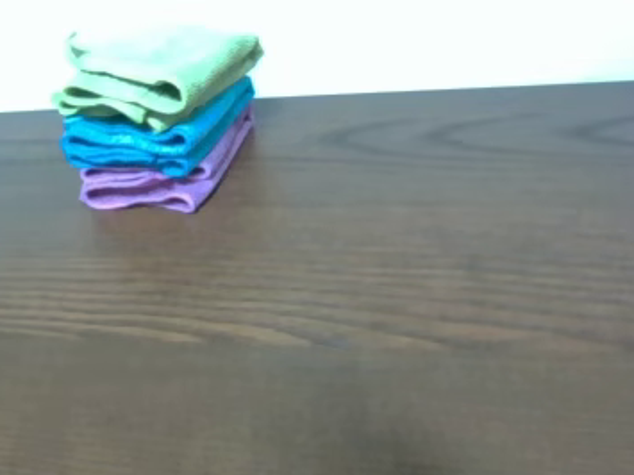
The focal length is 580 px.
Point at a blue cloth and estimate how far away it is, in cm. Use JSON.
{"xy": [104, 141], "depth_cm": 42.3}
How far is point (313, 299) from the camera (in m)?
0.355
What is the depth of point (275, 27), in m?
0.561
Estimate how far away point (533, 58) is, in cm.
54.4
